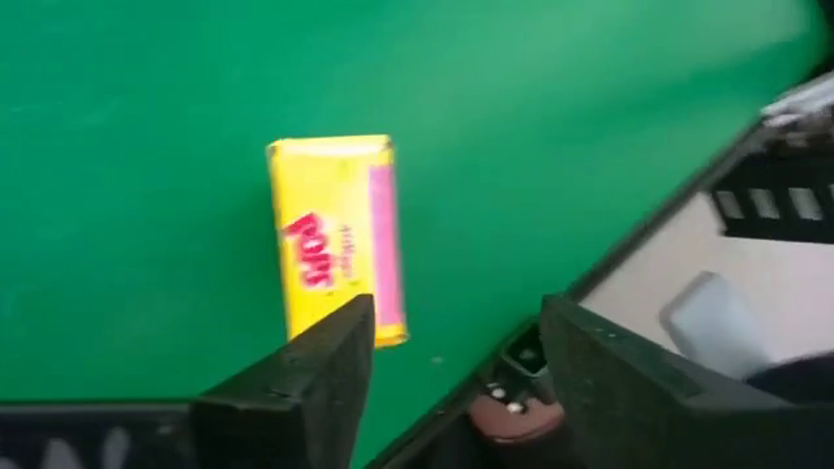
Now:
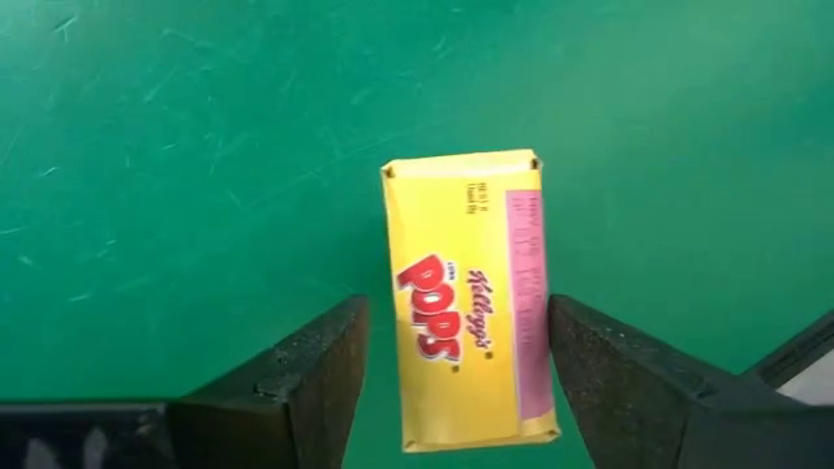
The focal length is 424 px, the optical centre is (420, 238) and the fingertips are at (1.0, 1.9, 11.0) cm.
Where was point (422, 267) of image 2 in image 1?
[303, 222]
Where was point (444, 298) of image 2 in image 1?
[320, 244]
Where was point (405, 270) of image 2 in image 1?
[289, 224]
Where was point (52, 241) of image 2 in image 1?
out of view
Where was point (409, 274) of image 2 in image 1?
[293, 227]
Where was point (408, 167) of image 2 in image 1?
[291, 146]
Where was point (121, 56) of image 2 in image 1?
out of view
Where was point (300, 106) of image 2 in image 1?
[174, 80]
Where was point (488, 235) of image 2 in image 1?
[353, 197]
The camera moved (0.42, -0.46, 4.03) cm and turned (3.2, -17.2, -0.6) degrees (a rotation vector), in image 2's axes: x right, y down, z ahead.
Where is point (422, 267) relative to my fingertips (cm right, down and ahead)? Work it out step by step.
Match in image 1: (303, 222)
Lens distortion: small
With the camera's turn undone = (303, 222) rotated by (-3.2, 17.2, 0.6) degrees = (433, 245)
Disparity in y = 245 − 267 = -22 px
Pixels from centre = 245 − 238 = 7 px
Depth = (focal length × move down − pixels from centre × move ahead) ÷ disparity = (424 × (-0.46) − 7 × 4.03) ÷ (-22) = (-195.04 − 28.21) ÷ (-22) = -223.25 ÷ (-22) = 10.1 cm
Right of the camera = (x − centre x) × depth ÷ focal length = (422 − 420) × 10.1 ÷ 424 = 0.0 cm
Down from the camera = (y − centre y) × depth ÷ focal length = (267 − 238) × 10.1 ÷ 424 = 0.7 cm
Offset = (right, down, depth) − fingertips = (0.0, 0.7, 10.1) − (1.0, 1.9, 11.0) = (-1.0, -1.2, -0.9) cm
Is that point where the fingertips would close? maybe
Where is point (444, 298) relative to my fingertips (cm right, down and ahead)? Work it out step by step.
Match in image 1: (320, 244)
Lens distortion: small
With the camera's turn undone = (320, 244) rotated by (-3.2, 17.2, 0.6) degrees = (449, 267)
Disparity in y = 267 − 298 = -31 px
Pixels from centre = 267 − 238 = 29 px
Depth = (focal length × move down − pixels from centre × move ahead) ÷ disparity = (424 × (-0.46) − 29 × 4.03) ÷ (-31) = (-195.04 − 116.87) ÷ (-31) = -311.91 ÷ (-31) = 10.1 cm
Right of the camera = (x − centre x) × depth ÷ focal length = (444 − 420) × 10.1 ÷ 424 = 0.6 cm
Down from the camera = (y − centre y) × depth ÷ focal length = (298 − 238) × 10.1 ÷ 424 = 1.4 cm
Offset = (right, down, depth) − fingertips = (0.6, 1.4, 10.1) − (1.0, 1.9, 11.0) = (-0.4, -0.5, -0.9) cm
Is that point where the fingertips would close? yes
